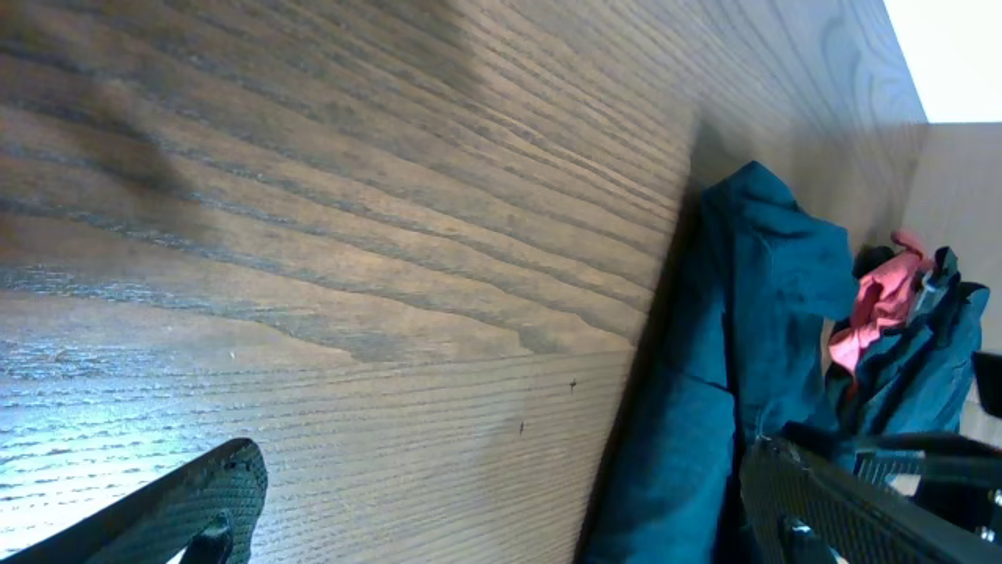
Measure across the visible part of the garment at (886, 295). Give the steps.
Physical size ≈ 19.8 cm
Opposite edges: (848, 370), (915, 239)
Size in pixels = sqrt((915 - 848)^2 + (370 - 239)^2) = 147 px
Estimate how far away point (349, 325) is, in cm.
16.8
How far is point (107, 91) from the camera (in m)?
0.114
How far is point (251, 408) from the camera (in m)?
0.151
